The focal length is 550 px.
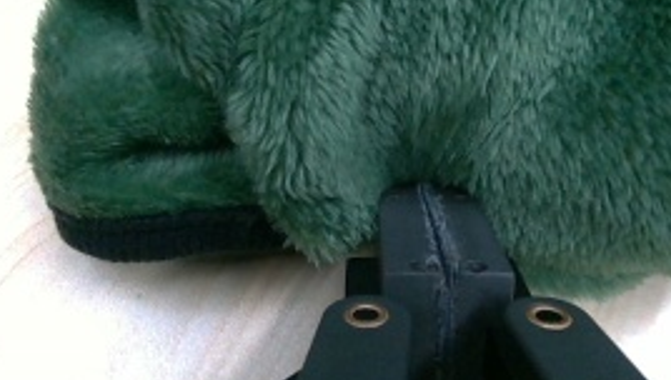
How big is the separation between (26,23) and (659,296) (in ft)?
0.54

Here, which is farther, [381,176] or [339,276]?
[339,276]

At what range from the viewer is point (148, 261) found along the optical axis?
10.8cm

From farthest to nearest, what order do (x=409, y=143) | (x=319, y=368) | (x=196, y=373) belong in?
(x=196, y=373)
(x=409, y=143)
(x=319, y=368)

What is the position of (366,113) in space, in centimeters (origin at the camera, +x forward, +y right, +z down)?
(9.5, 0.6, -1.3)

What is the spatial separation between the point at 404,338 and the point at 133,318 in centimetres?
6.5

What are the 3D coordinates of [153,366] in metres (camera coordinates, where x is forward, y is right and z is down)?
(0.105, -0.034, 0.033)

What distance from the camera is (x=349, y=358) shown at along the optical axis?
0.207 feet

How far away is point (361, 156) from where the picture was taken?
8.5 centimetres

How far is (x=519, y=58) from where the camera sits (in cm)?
8.9

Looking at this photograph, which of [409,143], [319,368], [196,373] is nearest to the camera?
[319,368]

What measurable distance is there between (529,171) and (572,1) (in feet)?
0.10

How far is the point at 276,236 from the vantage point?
0.342ft

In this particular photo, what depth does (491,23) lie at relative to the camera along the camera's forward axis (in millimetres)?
87

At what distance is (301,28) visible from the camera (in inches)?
3.49

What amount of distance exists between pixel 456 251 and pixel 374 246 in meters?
0.02

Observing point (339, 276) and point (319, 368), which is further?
point (339, 276)

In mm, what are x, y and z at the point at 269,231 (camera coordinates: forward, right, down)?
(102, -12, 8)

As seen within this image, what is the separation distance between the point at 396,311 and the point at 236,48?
50 millimetres

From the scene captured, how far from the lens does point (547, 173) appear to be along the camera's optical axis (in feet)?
0.31

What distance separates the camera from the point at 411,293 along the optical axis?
0.07 meters

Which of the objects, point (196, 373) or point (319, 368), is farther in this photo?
point (196, 373)
